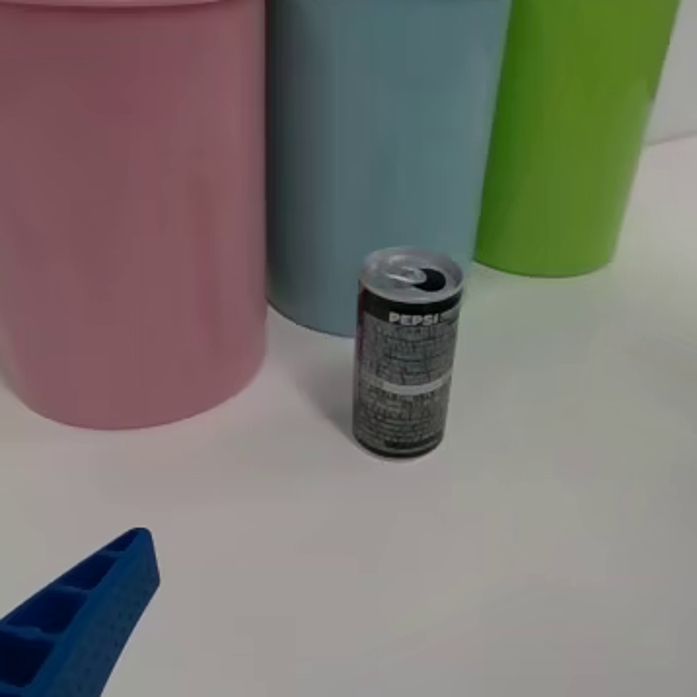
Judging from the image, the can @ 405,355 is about 4.4 inches long.
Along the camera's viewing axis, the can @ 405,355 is 14.8 inches out.
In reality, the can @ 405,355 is 2.0 inches wide.
